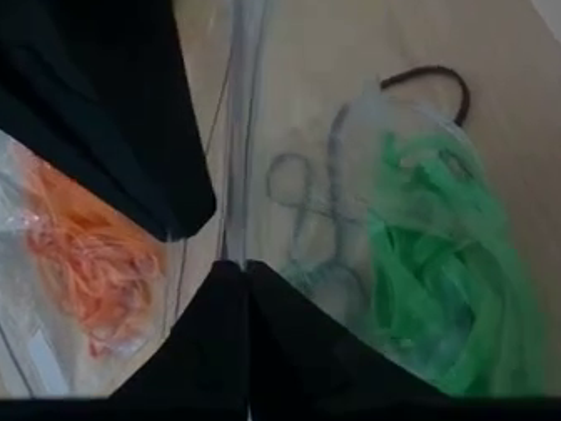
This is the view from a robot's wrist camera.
lens-to-spot at pixel (126,62) distance (mm)	94
z offset the spot at pixel (520,229) from the spot at pixel (84,50) (mm)	115
more remote of the spot at pixel (214,89) and the spot at pixel (421,238)	spot at pixel (214,89)
viewer distance to the spot at pixel (555,162) (mm)	197
Euclidean distance the spot at pixel (214,89) to the spot at pixel (520,229) (mm)	161
distance camera to the spot at pixel (331,119) (mm)	245
